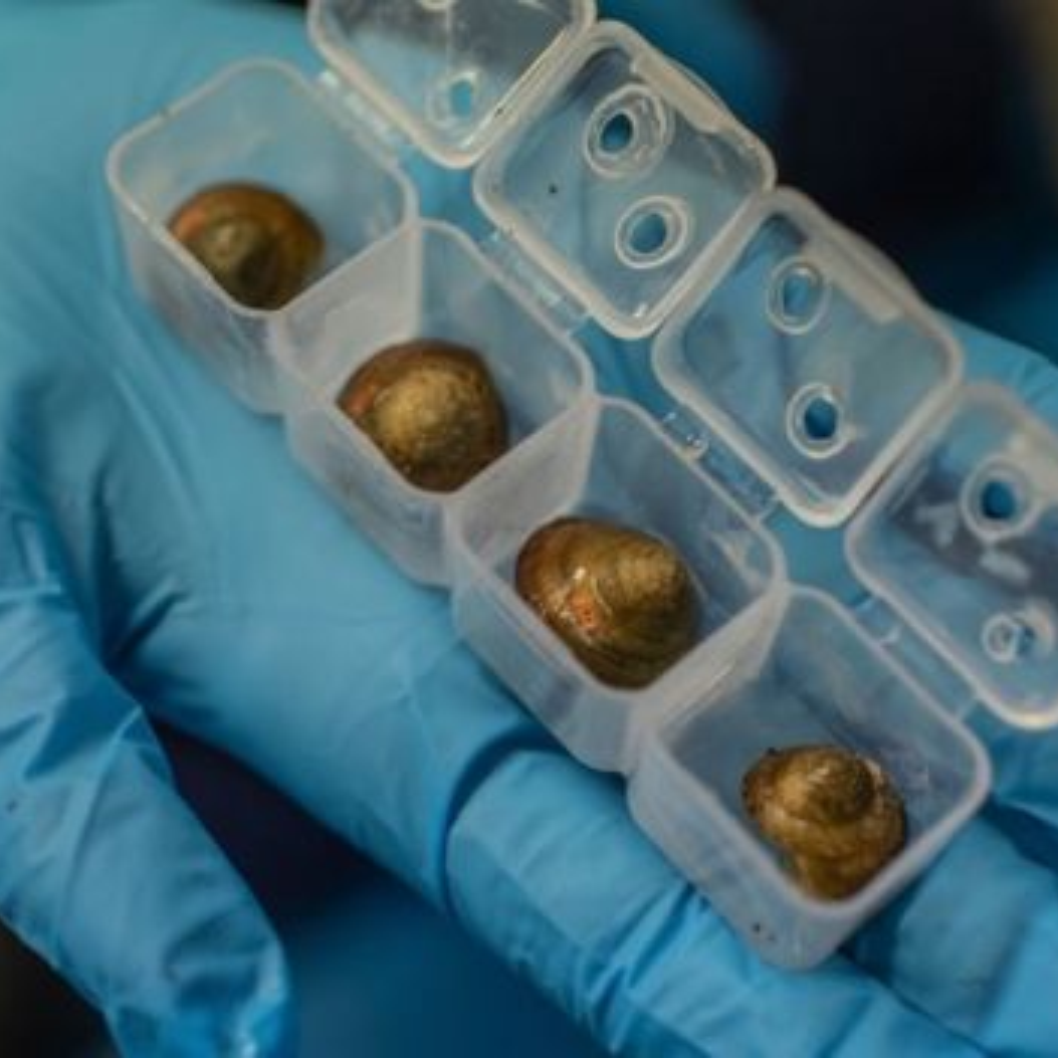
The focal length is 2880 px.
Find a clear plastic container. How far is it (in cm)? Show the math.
Position in the image: (788, 715)
Endpoints: (694, 881), (902, 670)
Size in the image = √((902 − 694)² + (881 − 670)²) = 296 px
Physical size ≈ 2.5 cm
Depth = focal length × physical size ÷ size in the image = 2880 × 2.5 ÷ 296 = 24.3 cm
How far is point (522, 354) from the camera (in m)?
0.265
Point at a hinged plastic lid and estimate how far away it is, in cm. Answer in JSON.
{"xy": [1014, 559], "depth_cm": 23.8}
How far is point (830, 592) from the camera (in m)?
0.256
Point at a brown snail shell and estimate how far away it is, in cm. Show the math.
Position in the image: (610, 598)
Endpoints: (532, 538), (685, 652)
Size in the image = √((685 − 532)² + (652 − 538)²) = 191 px
Physical size ≈ 1.6 cm
Depth = focal length × physical size ÷ size in the image = 2880 × 1.6 ÷ 191 = 24.1 cm
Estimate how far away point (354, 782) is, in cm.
25.4
